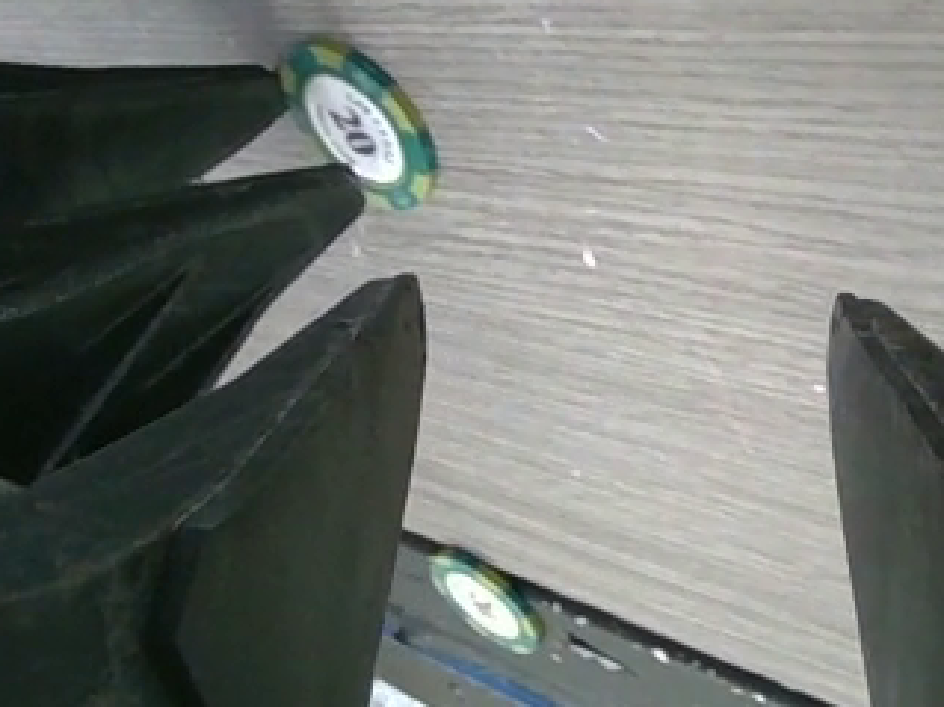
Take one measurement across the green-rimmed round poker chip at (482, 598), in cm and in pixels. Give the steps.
Actual size ≈ 4.1 cm
Endpoints: (437, 553), (534, 649)
Apparent size = √((534 - 437)² + (649 - 553)²) = 136 px
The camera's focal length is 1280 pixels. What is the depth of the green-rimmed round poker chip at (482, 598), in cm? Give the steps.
Depth = focal length × actual size / apparent size = 1280 × 4.1 / 136 = 38.6 cm
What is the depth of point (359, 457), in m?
0.11
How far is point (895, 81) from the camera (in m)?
0.17
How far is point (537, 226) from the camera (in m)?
0.25
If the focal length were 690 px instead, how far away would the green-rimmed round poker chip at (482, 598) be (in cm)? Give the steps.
Depth = focal length × actual size / apparent size = 690 × 4.1 / 136 = 20.8 cm
